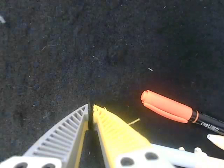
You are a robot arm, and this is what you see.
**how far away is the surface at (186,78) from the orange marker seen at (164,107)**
3.4 centimeters

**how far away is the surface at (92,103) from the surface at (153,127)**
5.6 centimeters

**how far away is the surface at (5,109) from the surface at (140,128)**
11.5 centimeters

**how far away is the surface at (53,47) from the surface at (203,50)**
13.1 centimeters

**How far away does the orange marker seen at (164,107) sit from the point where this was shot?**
12.7 centimeters

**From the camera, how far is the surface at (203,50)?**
14.0 centimeters

